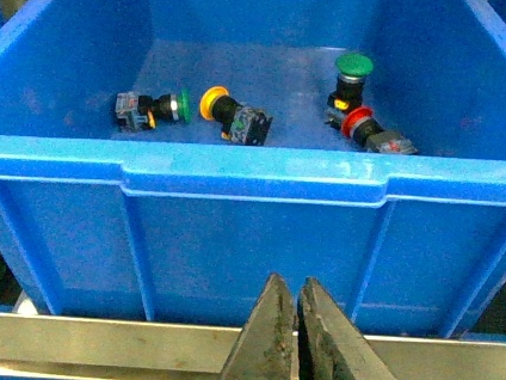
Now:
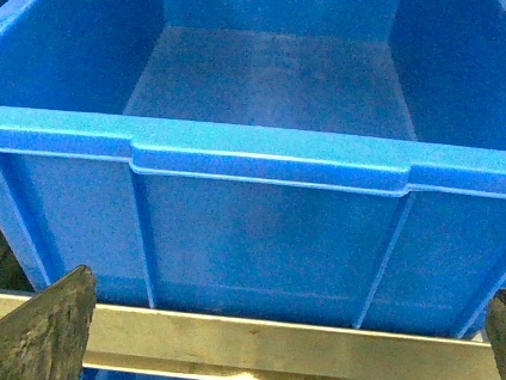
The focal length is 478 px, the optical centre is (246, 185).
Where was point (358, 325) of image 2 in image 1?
hidden
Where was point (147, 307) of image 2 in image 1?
[143, 319]
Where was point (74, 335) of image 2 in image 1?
on the gripper
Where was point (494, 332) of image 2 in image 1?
on the gripper
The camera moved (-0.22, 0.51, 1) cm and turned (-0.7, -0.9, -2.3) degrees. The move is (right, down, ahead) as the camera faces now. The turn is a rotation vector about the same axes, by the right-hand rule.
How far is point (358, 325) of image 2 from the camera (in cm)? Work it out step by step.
In image 1: hidden, so can't triangulate
Depth by eye ≈ 29.6 cm
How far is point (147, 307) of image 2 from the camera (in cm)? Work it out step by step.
In image 1: (143, 319)
Lens distortion: small
With the camera's turn undone = (143, 319) rotated by (0.7, 0.9, 2.3) degrees = (146, 308)
Shift in x = 146 - 147 = -1 px, too small to triangulate
Depth by eye ≈ 31.2 cm
